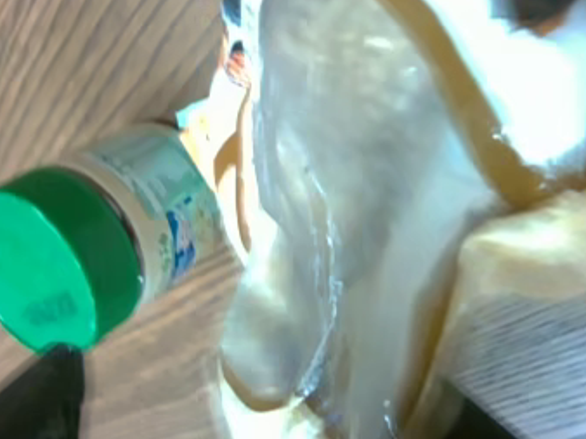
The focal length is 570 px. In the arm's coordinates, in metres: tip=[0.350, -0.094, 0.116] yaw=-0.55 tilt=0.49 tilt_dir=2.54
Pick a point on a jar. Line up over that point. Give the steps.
Jar: pixel (87, 235)
Where the gripper would land: (416, 149)
Error right in the picture ≈ -0.084 m
Error up in the picture ≈ -0.021 m
Picture right, in the arm's axes = (cos(yaw), sin(yaw)) = (cos(-0.55), sin(-0.55)) = (0.853, -0.523)
Picture up, in the arm's axes = (-sin(yaw), cos(yaw)) = (0.523, 0.853)
Move = error right × picture right + error up × picture up = -0.084 × (0.853, -0.523) + (-0.021) × (0.523, 0.853) = (-0.083, 0.026) m
Goal = tip + move = (0.350, -0.094) + (-0.083, 0.026) = (0.267, -0.068) m
Distance to move = √((-0.083)² + 0.026²) = 0.087 m
Lined up already (within 0.02 m)? 0.087 ≥ 0.02, so no
